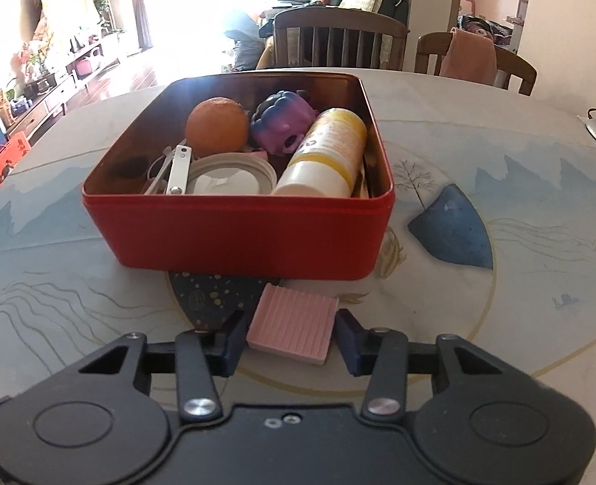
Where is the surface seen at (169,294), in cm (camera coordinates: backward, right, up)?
(-18.1, -8.0, -3.2)

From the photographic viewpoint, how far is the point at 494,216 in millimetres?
226

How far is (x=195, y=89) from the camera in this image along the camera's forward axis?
0.876ft

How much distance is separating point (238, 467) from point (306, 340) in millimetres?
106

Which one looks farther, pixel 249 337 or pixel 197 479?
pixel 249 337

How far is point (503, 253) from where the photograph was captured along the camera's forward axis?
7.89 inches

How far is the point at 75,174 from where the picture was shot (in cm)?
26.9

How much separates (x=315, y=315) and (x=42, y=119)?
112.91 inches

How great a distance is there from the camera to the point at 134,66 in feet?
9.829

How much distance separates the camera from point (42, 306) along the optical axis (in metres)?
0.168

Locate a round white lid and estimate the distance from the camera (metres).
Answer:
(228, 176), 0.208 metres

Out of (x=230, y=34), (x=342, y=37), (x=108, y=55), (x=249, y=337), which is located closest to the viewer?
(x=249, y=337)

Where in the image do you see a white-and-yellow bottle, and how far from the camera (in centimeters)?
(324,156), 18.1 centimeters

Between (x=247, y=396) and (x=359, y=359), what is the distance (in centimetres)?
7.5

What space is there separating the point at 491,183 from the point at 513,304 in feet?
0.447

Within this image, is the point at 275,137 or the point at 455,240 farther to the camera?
the point at 275,137

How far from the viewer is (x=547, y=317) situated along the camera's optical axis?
0.536ft

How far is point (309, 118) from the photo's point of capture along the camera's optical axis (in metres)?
0.229

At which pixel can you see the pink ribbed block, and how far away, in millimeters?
(292, 322), 146 millimeters

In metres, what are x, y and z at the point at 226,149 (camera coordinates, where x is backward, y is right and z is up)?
(-0.231, -0.056, 0.073)

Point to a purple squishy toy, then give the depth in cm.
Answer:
(282, 125), 22.3 cm
